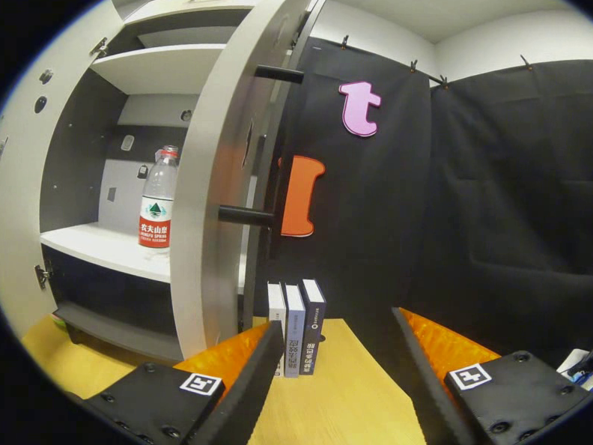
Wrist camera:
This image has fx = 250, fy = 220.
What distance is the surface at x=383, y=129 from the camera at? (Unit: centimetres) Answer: 86.3 centimetres
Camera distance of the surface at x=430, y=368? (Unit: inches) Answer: 2.7 inches
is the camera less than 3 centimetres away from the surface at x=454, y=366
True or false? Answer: false
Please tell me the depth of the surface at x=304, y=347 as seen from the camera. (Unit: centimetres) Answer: 48.9 centimetres
